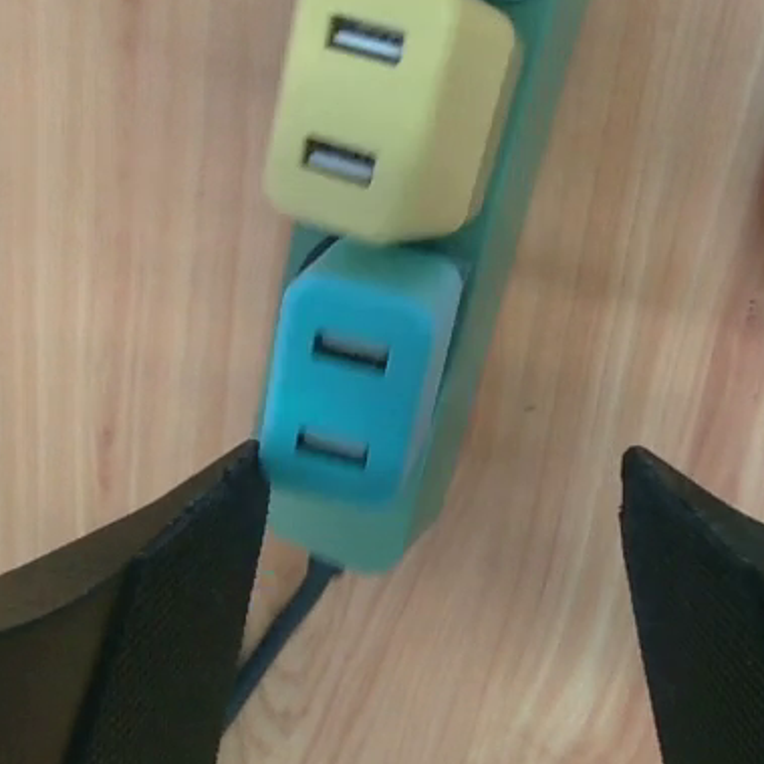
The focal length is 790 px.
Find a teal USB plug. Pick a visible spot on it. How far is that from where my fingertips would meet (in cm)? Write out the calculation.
Where the fingertips would meet: at (443, 475), depth ~ 14.9 cm
Teal USB plug: at (369, 311), depth ~ 12.3 cm
Forward = object depth - fingertip depth = 12.3 - 14.9 = -2.6 cm
Right of the fingertips ~ -1.1 cm
Down from the fingertips ~ -2.9 cm
Distance = sqrt(forward**2 + right**2 + down**2) = sqrt((-2.6)**2 + (-1.1)**2 + (-2.9)**2) = 4.0 cm
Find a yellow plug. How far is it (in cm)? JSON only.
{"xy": [402, 63], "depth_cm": 11.3}
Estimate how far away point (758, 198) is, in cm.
17.5
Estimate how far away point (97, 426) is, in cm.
24.6
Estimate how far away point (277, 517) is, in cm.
18.6
